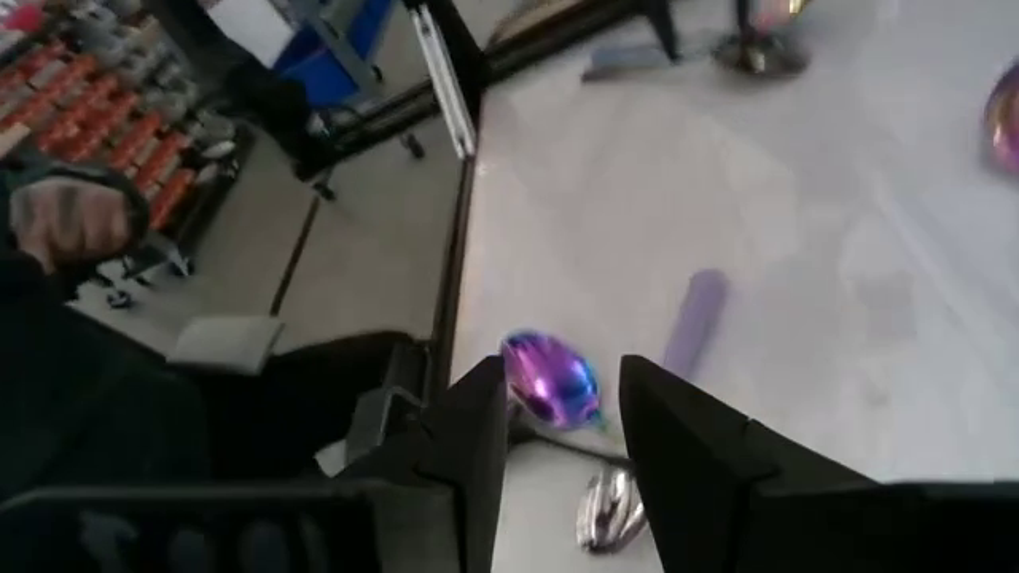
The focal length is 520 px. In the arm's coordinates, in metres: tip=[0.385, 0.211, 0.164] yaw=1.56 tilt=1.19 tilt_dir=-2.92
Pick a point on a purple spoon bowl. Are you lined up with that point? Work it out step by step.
Purple spoon bowl: at (551, 379)
Going straight down, the gripper lands: below the picture
Gap right in the picture ≈ -0.058 m
Gap up in the picture ≈ 0.084 m
Picture right, in the arm's axes = (cos(yaw), sin(yaw)) = (cos(1.56), sin(1.56)) = (0.011, 1.000)
Picture up, in the arm's axes = (-sin(yaw), cos(yaw)) = (-1.000, 0.011)
Move = gap right × picture right + gap up × picture up = -0.058 × (0.011, 1.000) + 0.084 × (-1.000, 0.011) = (-0.085, -0.057) m
Goal = tip + move = (0.385, 0.211) + (-0.085, -0.057) = (0.300, 0.154) m
Length of the move = √((-0.085)² + (-0.057)²) = 0.102 m
Lined up (within 0.02 m)? 0.102 ≥ 0.02, so no
